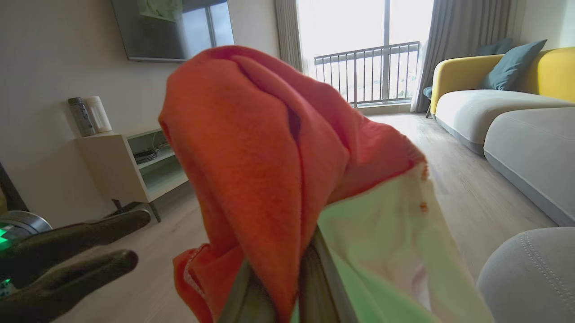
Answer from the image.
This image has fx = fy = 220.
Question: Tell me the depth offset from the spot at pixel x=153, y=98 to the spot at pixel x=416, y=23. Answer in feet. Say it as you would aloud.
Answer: five feet

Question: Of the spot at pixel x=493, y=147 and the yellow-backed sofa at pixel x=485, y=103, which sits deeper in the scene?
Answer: the yellow-backed sofa at pixel x=485, y=103

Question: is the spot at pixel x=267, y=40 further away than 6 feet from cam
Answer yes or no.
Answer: yes

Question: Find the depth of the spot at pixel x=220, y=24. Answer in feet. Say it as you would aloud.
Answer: seven feet

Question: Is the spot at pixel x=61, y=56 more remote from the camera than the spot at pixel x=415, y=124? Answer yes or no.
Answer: no

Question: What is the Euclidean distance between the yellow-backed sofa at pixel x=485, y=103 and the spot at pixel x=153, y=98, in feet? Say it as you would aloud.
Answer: seven feet

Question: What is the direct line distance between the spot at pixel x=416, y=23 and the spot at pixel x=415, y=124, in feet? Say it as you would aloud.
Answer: five feet

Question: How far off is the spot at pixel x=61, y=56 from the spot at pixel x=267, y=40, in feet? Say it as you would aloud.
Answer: eight feet

